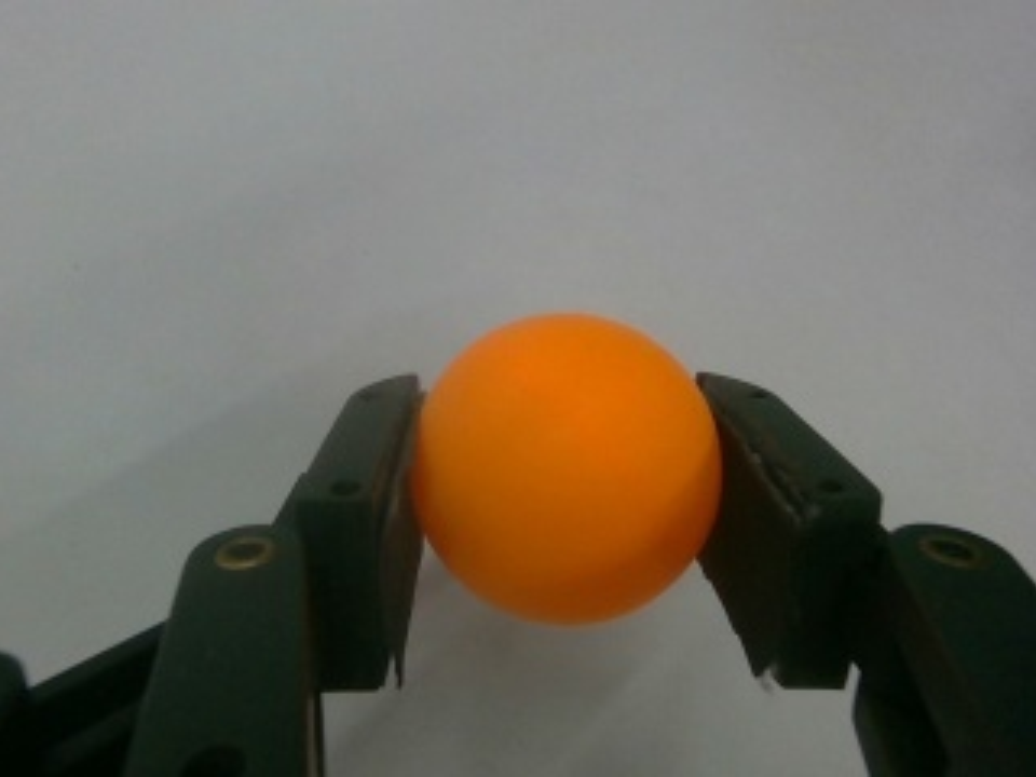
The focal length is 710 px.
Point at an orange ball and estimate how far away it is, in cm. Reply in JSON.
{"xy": [568, 464], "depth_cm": 6.7}
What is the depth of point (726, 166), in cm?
20.7
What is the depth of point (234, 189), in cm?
16.9
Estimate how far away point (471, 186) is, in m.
0.184
